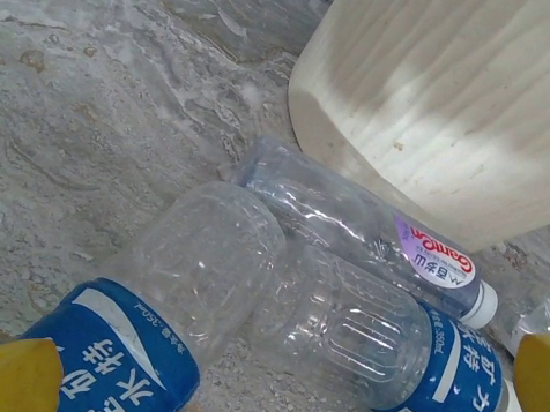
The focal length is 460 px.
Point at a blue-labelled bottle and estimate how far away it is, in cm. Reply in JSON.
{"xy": [138, 330], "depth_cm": 15.6}
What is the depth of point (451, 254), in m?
0.26
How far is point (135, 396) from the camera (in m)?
0.15
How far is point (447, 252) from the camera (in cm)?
26.4
